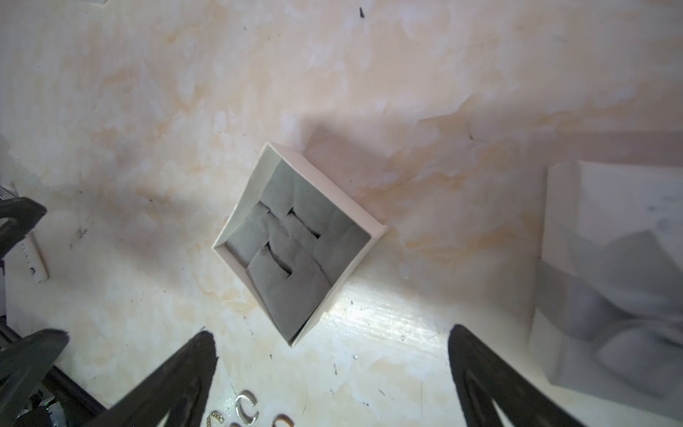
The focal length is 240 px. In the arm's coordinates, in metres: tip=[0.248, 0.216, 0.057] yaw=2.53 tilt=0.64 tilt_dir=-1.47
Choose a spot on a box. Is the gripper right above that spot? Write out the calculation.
Box: pixel (605, 341)
Where the gripper would land: (371, 299)
Gap right in the picture ~ 0.086 m
Gap up in the picture ~ 0.010 m (measured in the arm's xy plane; from this camera angle, the point appears below the landing spot)
Picture right, in the arm's axes = (cos(yaw), sin(yaw)) = (cos(2.53), sin(2.53)) = (-0.819, 0.574)
Picture up, in the arm's axes = (-sin(yaw), cos(yaw)) = (-0.574, -0.819)
Move = gap right * picture right + gap up * picture up = 0.086 * (-0.819, 0.574) + 0.010 * (-0.574, -0.819) = (-0.076, 0.041) m
Target = tip + move = (0.248, 0.216) + (-0.076, 0.041) = (0.172, 0.257) m
Distance to move = sqrt((-0.076)**2 + 0.041**2) = 0.086 m
Lined up (within 0.02 m)? 0.086 >= 0.02, so no
